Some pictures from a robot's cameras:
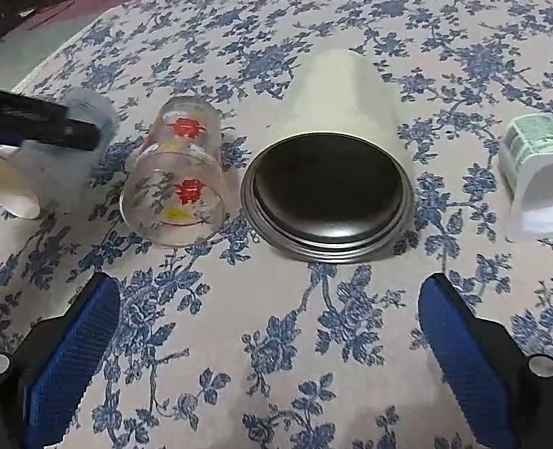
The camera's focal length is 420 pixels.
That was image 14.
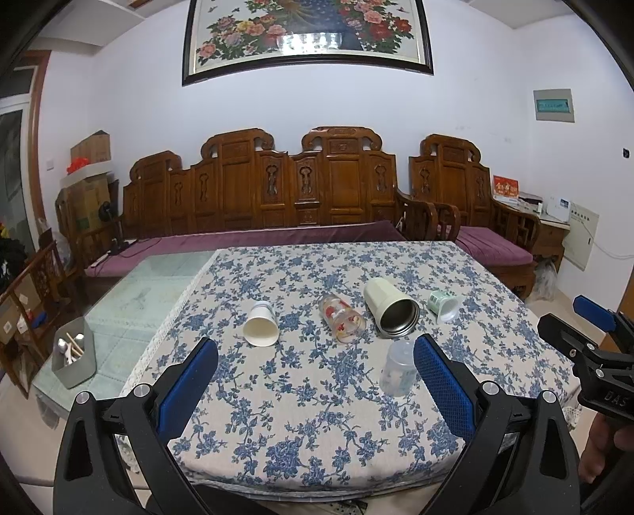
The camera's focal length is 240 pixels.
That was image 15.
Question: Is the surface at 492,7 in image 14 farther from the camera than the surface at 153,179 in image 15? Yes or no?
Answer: No

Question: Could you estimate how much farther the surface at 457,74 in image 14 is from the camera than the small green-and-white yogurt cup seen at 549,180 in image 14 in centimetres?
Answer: 15.0 cm

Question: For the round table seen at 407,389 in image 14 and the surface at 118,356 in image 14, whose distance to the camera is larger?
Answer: The surface at 118,356 in image 14

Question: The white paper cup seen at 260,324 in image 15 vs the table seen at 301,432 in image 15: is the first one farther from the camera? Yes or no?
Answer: Yes

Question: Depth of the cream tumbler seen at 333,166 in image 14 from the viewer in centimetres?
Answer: 24.2 cm

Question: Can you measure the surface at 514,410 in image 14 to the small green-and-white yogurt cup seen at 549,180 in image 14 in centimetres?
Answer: 17.7 cm

